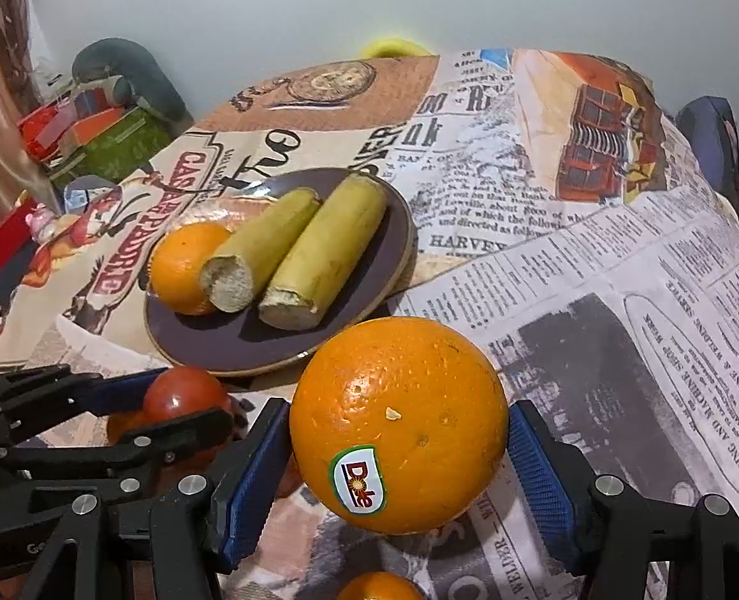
[request] distance camera the point at (146, 470)
Roughly is fine. Don't use digits.
[reply] four inches
[request] The point at (569, 134) closer than 5 inches to the lens?
[reply] no
[request] Quick one: depth of the point at (429, 459)? Roughly is fine. Don't use digits.
[reply] four inches
